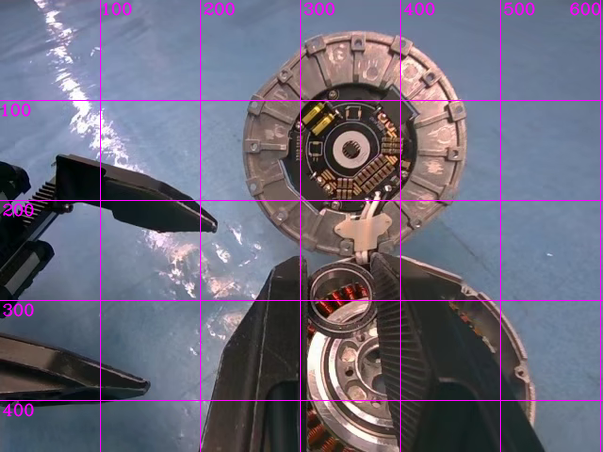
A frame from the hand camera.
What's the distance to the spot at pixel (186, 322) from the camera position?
around 0.191 m

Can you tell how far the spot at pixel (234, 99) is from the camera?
around 0.323 m

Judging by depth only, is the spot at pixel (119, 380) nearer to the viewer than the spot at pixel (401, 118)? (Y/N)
Y

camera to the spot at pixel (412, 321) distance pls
around 0.071 m

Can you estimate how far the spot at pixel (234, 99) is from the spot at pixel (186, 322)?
around 0.207 m

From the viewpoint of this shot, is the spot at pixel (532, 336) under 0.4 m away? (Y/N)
Y

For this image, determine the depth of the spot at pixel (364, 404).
around 0.141 m

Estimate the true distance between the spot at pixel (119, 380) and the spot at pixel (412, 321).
around 0.106 m

